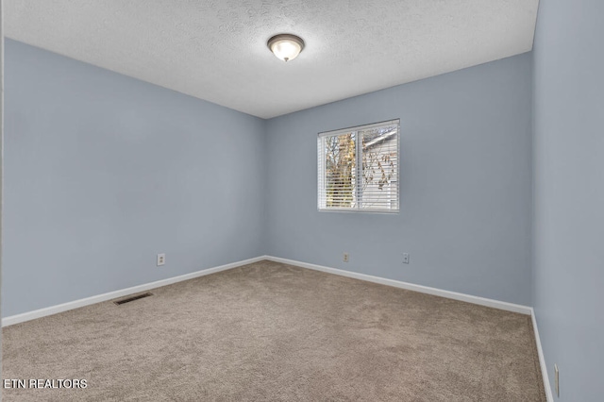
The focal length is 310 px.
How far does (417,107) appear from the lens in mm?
3619

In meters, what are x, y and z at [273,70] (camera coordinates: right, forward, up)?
(-0.32, 3.38, 1.44)

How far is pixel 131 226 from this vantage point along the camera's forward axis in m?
3.57

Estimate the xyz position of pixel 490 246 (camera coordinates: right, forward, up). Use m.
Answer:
(1.92, 3.12, -0.47)

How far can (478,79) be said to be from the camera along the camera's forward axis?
10.5 ft

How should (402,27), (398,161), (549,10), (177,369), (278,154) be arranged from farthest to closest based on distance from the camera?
(278,154)
(398,161)
(402,27)
(177,369)
(549,10)

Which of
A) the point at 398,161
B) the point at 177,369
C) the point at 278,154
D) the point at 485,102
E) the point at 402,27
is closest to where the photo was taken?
the point at 177,369

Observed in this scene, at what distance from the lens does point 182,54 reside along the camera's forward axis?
3008 mm

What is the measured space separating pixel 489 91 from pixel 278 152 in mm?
3086

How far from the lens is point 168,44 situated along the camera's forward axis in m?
2.83

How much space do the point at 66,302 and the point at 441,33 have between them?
4.34m

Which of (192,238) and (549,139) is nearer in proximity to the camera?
(549,139)

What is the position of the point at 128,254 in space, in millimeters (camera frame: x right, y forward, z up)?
(-2005, 3537, -617)

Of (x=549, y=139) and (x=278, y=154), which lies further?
(x=278, y=154)

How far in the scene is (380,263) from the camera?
3938mm

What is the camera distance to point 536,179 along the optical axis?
247cm

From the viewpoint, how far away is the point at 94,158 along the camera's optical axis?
3248 millimetres

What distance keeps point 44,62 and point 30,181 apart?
1.14 metres

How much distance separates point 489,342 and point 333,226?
94.3 inches

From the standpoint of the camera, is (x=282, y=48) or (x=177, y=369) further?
(x=282, y=48)

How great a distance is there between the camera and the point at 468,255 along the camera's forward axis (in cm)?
326

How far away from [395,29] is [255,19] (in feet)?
3.86

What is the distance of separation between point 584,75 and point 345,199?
133 inches
